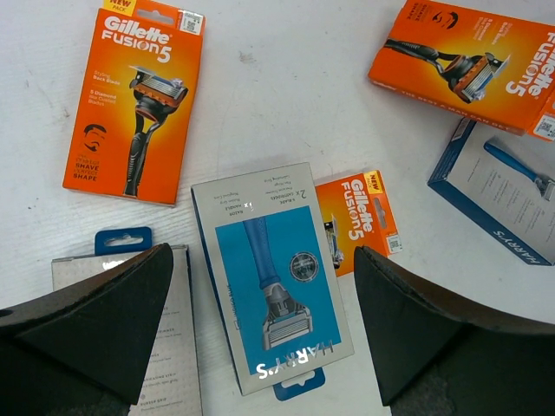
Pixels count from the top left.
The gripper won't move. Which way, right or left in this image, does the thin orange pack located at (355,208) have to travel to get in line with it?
left
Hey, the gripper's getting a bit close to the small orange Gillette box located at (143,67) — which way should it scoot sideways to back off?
right
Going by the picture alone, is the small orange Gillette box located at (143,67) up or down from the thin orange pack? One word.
up
